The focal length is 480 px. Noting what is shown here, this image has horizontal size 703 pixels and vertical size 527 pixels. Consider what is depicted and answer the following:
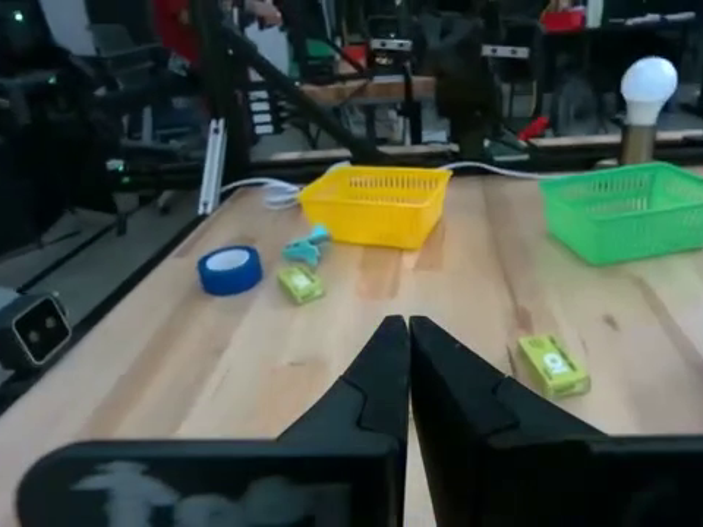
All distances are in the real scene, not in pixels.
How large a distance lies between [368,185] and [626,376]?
1.244 ft

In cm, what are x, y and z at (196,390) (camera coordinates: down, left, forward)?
(9.2, 11.2, 35.1)

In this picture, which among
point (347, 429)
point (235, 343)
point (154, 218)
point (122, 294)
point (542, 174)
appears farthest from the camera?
point (154, 218)

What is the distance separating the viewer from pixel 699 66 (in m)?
3.63

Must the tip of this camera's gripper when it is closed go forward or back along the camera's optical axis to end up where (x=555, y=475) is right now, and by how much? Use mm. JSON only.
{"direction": "back", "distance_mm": 65}

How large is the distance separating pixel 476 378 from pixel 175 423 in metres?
0.30

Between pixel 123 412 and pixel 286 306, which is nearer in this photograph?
pixel 123 412

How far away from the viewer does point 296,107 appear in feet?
2.46

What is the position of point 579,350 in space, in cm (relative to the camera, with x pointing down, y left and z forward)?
(6.3, -16.6, 34.1)

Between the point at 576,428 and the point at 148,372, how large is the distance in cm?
37.1

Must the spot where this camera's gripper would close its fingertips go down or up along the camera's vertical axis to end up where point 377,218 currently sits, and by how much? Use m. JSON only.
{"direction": "up", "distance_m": 0.065}

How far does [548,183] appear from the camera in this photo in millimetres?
500

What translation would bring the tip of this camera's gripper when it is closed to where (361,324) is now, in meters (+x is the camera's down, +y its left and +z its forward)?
(0.033, 0.007, 0.293)

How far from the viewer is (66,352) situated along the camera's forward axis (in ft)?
1.34

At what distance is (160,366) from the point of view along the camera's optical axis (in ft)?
1.25

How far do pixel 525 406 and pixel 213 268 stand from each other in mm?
432

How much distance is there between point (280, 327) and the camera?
1.353ft

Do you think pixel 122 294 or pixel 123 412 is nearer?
pixel 123 412

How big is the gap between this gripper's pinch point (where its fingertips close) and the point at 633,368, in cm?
28.2

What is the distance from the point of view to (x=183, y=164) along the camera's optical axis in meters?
0.80

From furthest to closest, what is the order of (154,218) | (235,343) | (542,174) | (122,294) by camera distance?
(154,218)
(542,174)
(122,294)
(235,343)

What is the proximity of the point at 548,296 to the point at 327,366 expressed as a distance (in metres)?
0.20

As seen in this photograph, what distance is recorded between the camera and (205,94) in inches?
28.47

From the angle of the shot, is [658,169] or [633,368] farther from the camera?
[658,169]

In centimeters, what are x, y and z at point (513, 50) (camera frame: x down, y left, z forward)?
(-22.9, -17.4, 50.3)

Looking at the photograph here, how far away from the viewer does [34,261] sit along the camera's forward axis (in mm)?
2748

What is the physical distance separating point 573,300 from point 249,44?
58.4 cm
